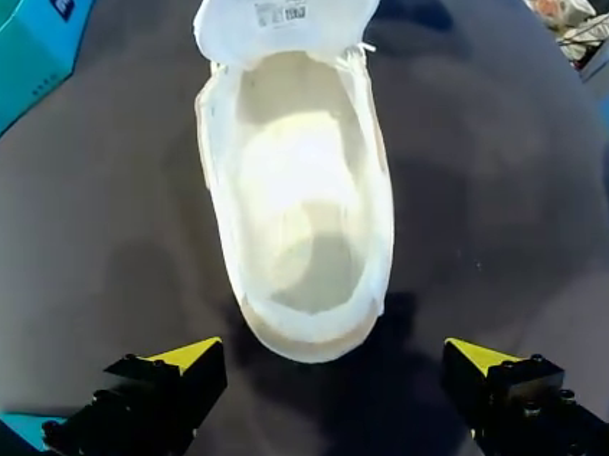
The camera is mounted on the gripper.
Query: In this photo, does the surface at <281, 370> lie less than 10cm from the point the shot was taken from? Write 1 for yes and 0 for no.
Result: 0
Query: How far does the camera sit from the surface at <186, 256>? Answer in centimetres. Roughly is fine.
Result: 23cm.
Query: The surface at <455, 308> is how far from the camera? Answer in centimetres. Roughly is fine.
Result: 21cm.
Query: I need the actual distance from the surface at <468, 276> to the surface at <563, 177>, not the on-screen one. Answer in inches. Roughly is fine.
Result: 6in.
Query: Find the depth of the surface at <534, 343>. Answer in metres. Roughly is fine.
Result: 0.20m.
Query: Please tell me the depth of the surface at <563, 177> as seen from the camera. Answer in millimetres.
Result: 221mm.
